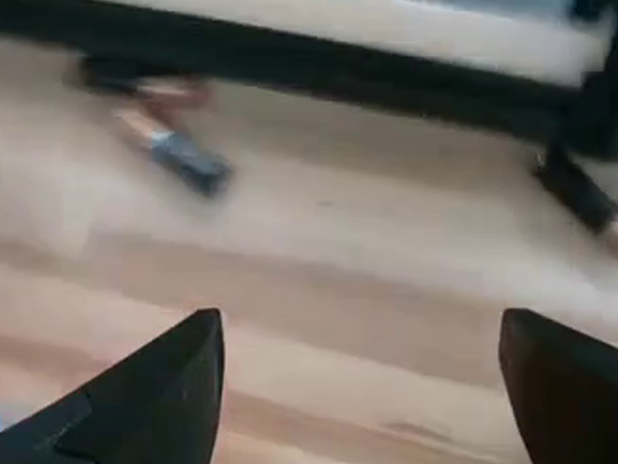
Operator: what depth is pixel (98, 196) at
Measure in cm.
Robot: Somewhere near 25.5 centimeters.
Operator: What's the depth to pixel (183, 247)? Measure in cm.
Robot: Approximately 25.0 centimeters.
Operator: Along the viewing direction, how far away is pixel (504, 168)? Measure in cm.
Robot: 22.7 centimeters from the camera.
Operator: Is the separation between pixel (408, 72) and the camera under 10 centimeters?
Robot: no
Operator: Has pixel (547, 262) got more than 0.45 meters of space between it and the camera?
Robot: no
